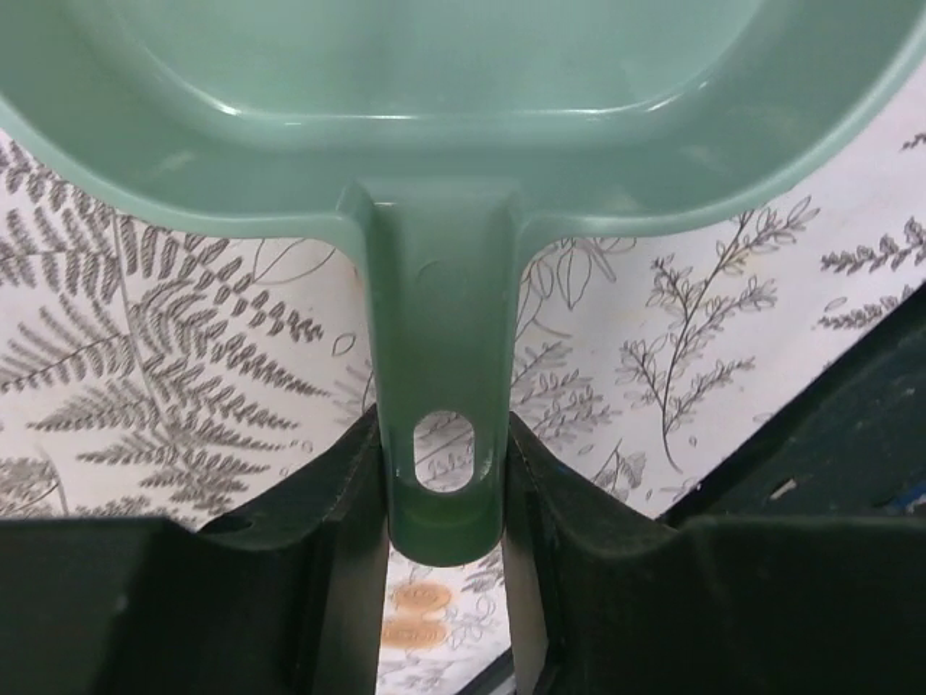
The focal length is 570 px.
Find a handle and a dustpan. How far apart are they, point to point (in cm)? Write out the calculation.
Handle: at (439, 259), depth ~ 9.2 cm
Dustpan: at (439, 138), depth ~ 10.7 cm
Offset in the image plane ~ 2.6 cm
Depth offset = 10.7 - 9.2 = 1.5 cm
Straight-line distance = sqrt(offset in the image plane**2 + depth offset**2) = sqrt(2.6**2 + 1.5**2) = 3.0 cm
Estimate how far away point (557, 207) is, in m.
0.089
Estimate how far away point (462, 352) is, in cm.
10.2
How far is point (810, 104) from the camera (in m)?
0.088
